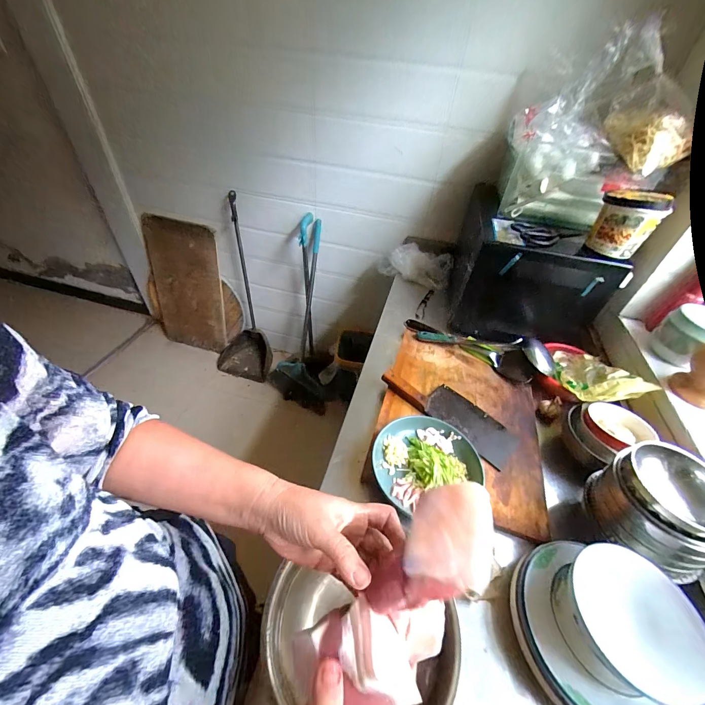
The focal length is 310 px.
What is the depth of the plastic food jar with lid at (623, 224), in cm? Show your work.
Endpoints: (584, 246), (673, 197)
Actual span ≈ 21.1 cm
Apparent span = sqrt((673 - 584)^2 + (246 - 197)^2) = 102 px
Depth = focal length * actual span / apparent span = 310 * 21.1 / 102 = 64.1 cm
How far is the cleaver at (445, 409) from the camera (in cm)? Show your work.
Endpoints: (384, 375), (504, 467)
Actual span ≈ 32.3 cm
Apparent span = sqrt((504 - 384)^2 + (467 - 375)^2) = 151 px
Depth = focal length * actual span / apparent span = 310 * 32.3 / 151 = 66.3 cm
